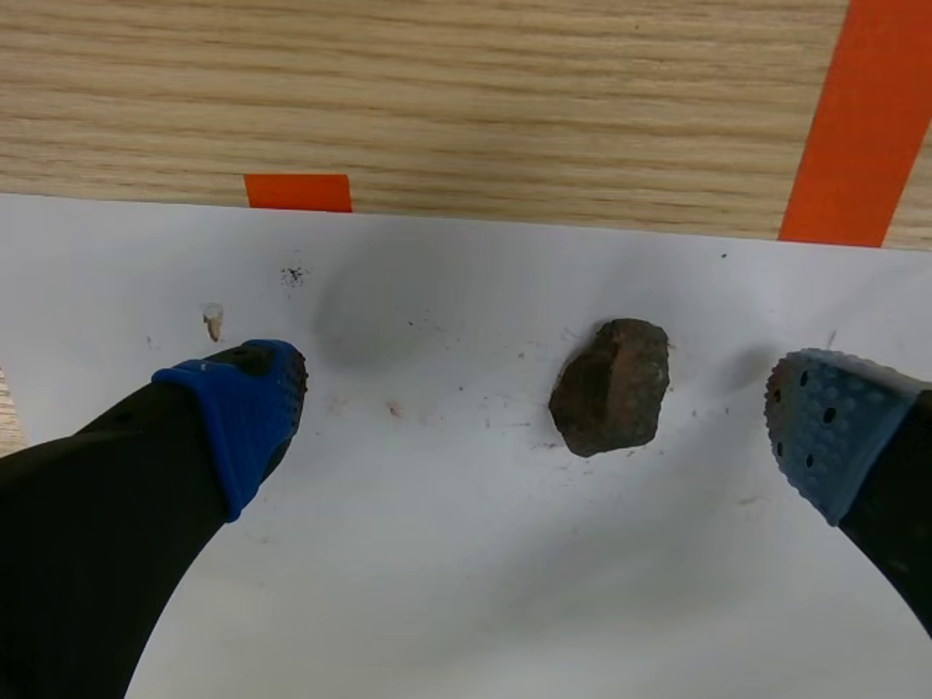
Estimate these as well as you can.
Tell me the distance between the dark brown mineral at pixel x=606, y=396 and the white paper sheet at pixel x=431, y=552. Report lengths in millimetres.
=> 70 millimetres
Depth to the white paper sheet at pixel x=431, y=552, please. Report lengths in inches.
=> 5.9 inches
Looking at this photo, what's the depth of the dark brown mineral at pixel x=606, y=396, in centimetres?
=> 10.6 centimetres
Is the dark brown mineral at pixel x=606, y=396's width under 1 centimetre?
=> no
